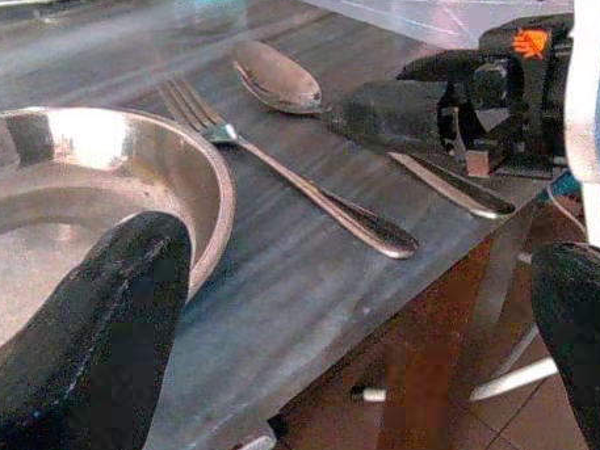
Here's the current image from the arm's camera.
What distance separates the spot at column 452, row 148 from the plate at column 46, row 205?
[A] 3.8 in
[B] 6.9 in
B
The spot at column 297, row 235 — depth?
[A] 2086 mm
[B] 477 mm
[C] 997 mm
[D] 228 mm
D
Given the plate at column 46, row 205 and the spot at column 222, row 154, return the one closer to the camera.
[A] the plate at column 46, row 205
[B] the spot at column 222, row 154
A
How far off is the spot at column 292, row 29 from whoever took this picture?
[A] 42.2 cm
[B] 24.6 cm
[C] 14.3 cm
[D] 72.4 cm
A
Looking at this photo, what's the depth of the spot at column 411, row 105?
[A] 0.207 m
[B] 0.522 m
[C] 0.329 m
A
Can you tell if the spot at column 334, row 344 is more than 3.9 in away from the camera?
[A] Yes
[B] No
A
